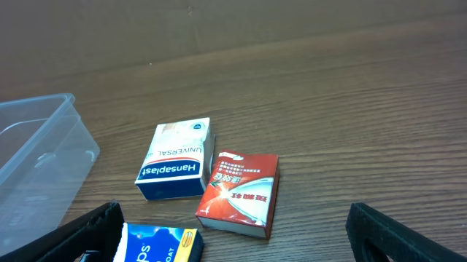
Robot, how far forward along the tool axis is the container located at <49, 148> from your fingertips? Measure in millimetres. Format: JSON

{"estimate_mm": 165}

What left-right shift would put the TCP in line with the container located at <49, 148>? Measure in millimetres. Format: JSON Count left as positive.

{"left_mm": 213}

